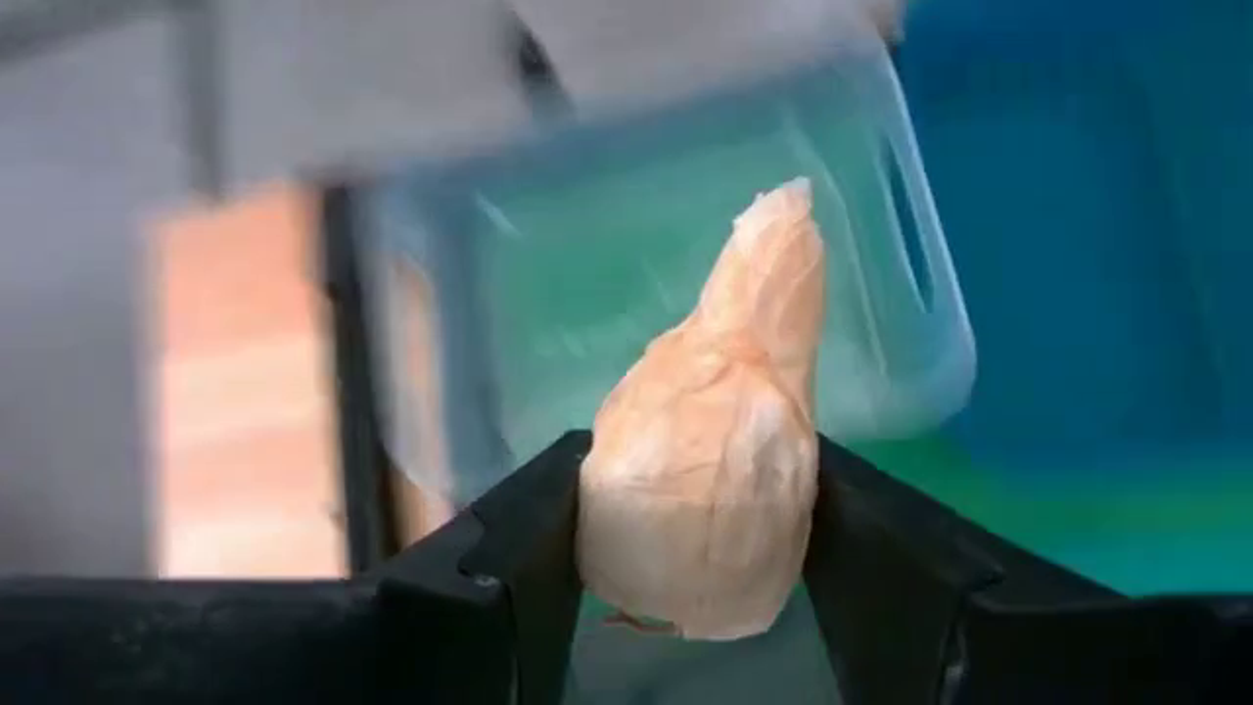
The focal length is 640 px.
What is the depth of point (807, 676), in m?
0.256
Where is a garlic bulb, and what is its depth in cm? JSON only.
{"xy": [697, 478], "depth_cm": 8.3}
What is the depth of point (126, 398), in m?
0.370
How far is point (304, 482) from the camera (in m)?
0.318
